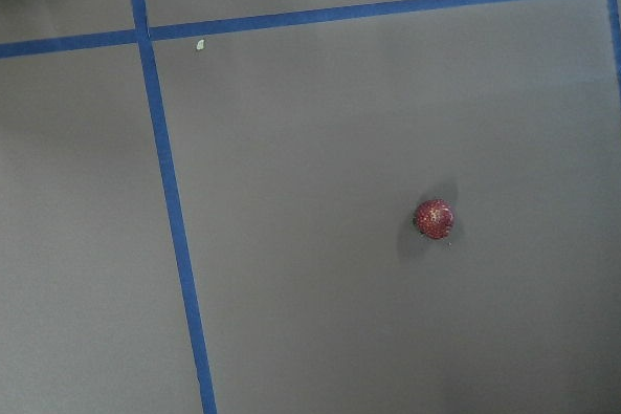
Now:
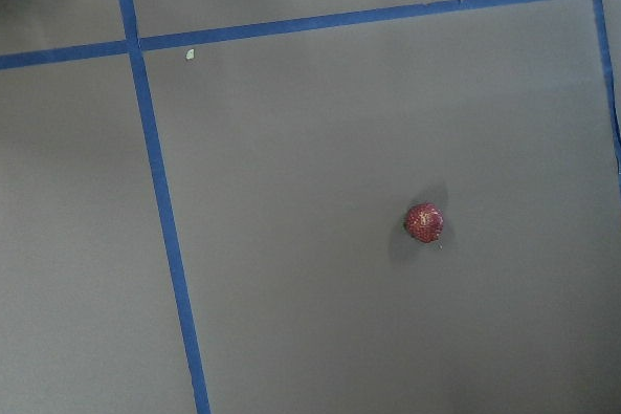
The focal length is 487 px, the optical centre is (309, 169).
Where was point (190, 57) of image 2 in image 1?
[200, 47]
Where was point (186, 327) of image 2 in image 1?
[193, 321]
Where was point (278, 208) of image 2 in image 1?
[286, 202]
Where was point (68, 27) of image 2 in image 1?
[77, 15]
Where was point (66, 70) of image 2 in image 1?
[74, 59]
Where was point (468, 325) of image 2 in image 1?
[476, 323]
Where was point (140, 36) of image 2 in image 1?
[150, 25]
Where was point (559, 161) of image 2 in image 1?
[570, 159]
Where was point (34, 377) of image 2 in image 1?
[38, 370]
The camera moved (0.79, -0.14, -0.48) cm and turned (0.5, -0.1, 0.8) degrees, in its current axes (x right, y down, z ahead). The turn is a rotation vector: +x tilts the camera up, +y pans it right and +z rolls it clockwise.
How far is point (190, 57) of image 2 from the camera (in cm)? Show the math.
Match in image 1: (200, 47)
Lens distortion: small
Corrected for the turn = (200, 47) rotated by (-0.5, 0.1, -0.8) degrees = (199, 53)
Disparity in x = 199 − 190 = 9 px, too small to triangulate
Depth by eye ≈ 36.5 cm
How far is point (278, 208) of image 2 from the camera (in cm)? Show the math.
Match in image 1: (286, 202)
Lens distortion: small
Corrected for the turn = (286, 202) rotated by (-0.5, 0.1, -0.8) degrees = (287, 207)
Disparity in x = 287 − 278 = 9 px, too small to triangulate
Depth by eye ≈ 38.2 cm
